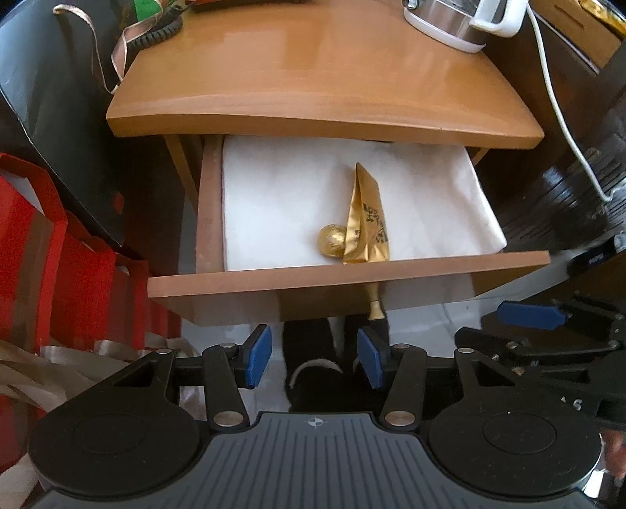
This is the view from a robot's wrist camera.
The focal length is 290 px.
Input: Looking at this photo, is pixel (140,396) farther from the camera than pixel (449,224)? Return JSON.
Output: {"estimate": false}
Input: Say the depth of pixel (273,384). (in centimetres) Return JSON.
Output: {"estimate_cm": 55.5}
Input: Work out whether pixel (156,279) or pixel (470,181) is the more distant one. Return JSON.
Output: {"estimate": "pixel (470,181)"}
